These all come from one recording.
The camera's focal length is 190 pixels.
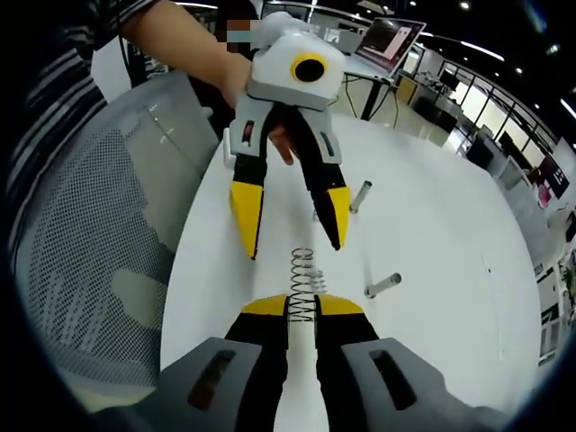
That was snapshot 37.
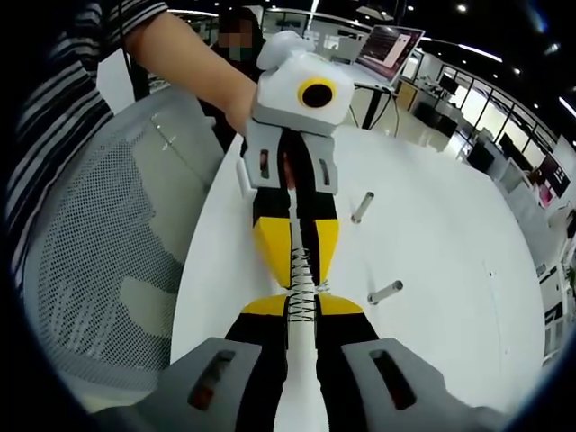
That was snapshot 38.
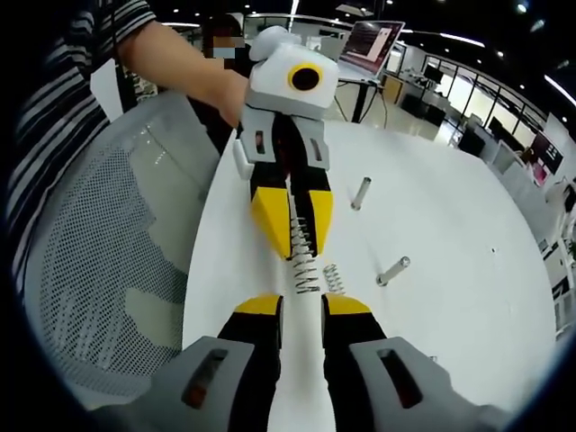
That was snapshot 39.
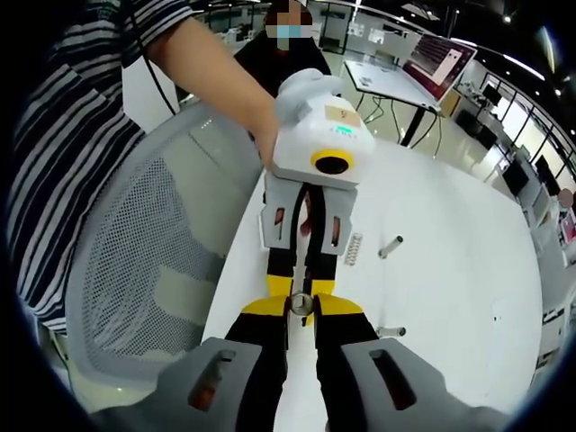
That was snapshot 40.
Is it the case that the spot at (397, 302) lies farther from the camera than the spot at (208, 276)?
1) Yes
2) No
2) No

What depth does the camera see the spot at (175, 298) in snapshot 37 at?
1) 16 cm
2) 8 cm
1) 16 cm

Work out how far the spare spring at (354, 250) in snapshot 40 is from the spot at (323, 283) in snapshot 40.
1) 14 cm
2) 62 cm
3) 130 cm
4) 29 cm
1) 14 cm

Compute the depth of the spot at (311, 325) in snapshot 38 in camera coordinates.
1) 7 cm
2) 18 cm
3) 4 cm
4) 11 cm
2) 18 cm

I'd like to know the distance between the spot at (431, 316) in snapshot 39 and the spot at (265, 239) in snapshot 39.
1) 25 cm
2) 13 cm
1) 25 cm

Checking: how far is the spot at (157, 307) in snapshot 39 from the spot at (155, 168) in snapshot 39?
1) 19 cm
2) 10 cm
1) 19 cm

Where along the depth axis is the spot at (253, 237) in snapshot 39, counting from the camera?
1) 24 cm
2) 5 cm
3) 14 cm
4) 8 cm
1) 24 cm

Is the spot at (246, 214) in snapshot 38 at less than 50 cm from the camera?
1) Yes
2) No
1) Yes

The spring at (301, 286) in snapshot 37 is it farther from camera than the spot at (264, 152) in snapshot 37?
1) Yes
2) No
1) Yes

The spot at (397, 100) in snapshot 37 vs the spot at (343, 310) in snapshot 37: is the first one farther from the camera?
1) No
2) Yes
2) Yes

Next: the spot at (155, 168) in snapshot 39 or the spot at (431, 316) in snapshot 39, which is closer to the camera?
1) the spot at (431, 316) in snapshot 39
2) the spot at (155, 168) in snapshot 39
1) the spot at (431, 316) in snapshot 39

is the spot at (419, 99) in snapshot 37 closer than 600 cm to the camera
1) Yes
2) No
1) Yes

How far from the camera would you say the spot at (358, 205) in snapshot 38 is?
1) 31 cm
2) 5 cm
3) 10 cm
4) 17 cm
1) 31 cm

